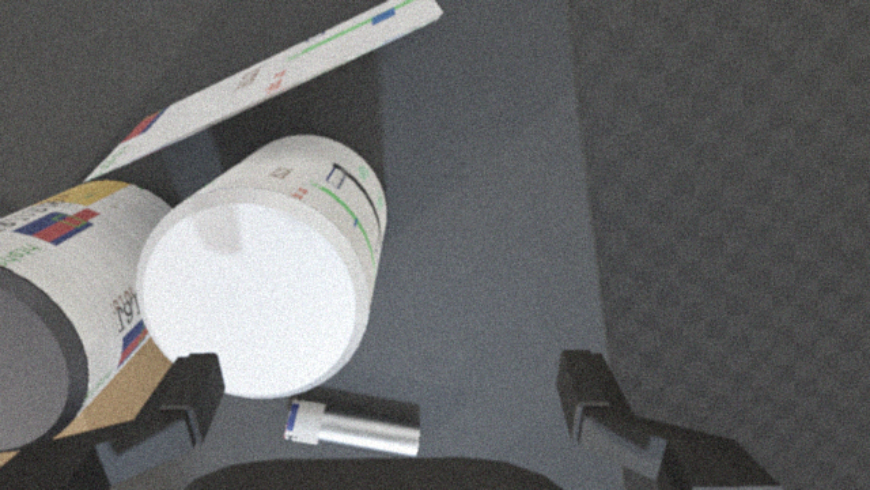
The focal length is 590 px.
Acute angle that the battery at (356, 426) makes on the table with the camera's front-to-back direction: 73 deg
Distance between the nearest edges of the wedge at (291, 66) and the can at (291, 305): 18 mm
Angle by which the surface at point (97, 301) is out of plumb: 0 deg
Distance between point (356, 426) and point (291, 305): 147 mm
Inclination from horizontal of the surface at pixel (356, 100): 0 deg
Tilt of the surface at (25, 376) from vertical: 90 deg
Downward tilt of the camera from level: 71 deg
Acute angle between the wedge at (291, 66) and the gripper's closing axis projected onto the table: 24 deg
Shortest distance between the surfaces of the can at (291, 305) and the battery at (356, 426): 67 mm
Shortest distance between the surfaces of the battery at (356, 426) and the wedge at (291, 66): 144 mm
